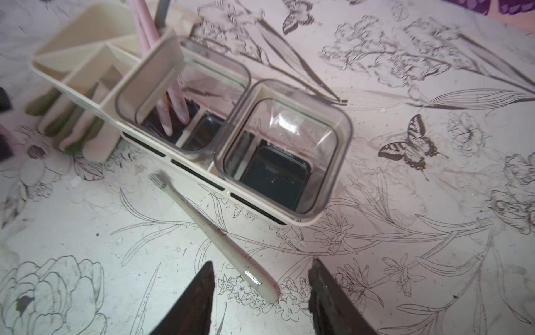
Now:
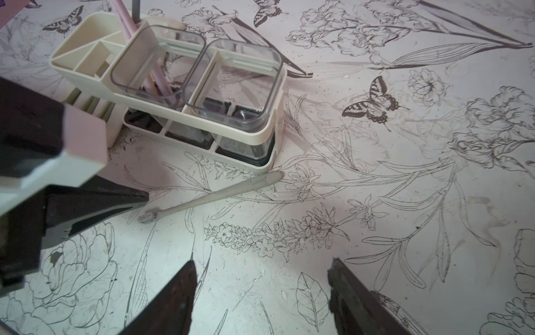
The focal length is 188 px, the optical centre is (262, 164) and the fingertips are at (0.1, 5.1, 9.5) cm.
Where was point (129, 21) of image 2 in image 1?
[150, 25]
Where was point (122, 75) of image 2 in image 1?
[131, 99]
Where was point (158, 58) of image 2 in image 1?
[180, 73]
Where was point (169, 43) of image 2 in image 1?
[197, 61]
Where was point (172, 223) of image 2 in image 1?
[179, 269]
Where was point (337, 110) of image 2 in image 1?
[373, 148]
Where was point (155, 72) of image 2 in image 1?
[173, 91]
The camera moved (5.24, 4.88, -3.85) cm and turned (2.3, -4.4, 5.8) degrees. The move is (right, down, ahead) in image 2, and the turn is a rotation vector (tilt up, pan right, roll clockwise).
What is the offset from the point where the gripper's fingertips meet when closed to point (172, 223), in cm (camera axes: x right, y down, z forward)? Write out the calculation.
Same point in image 1: (179, 269)
Lens distortion: small
With the camera's turn undone = (179, 269) rotated by (-2.3, 4.4, -5.8) degrees = (205, 283)
Parallax in y = 283 - 223 = 60 px
Pixels from centre = 283 - 164 = 119 px
Depth = (focal length * move down - pixels from centre * move ahead) / parallax = (188 * 4.88 - 119 * (-3.85)) / 60 = (917.44 - (-458.15)) / 60 = 1375.59 / 60 = 22.9 cm
Right of the camera ~ -11.0 cm
Down from the camera ~ 6.7 cm
From the fingertips = (right, down, depth) - fingertips = (-11.0, 6.7, 22.9) - (0.1, 5.1, 9.5) = (-11.1, 1.6, 13.4) cm
Would the fingertips close on that exact spot? no
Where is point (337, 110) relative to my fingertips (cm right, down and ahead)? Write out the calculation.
Same point in image 1: (373, 148)
Lens distortion: small
With the camera's turn undone = (373, 148) rotated by (-2.3, 4.4, -5.8) degrees = (391, 143)
Parallax in x = 391 - 337 = 54 px
Pixels from centre = 391 - 262 = 129 px
Depth = (focal length * move right - pixels from centre * move ahead) / parallax = (188 * 5.24 - 129 * (-3.85)) / 54 = (985.12 - (-496.65)) / 54 = 1481.77 / 54 = 27.4 cm
Right of the camera ~ 10.9 cm
Down from the camera ~ -7.4 cm
From the fingertips = (right, down, depth) - fingertips = (10.9, -7.4, 27.4) - (0.1, 5.1, 9.5) = (10.8, -12.5, 17.9) cm
Would the fingertips close on that exact spot? no
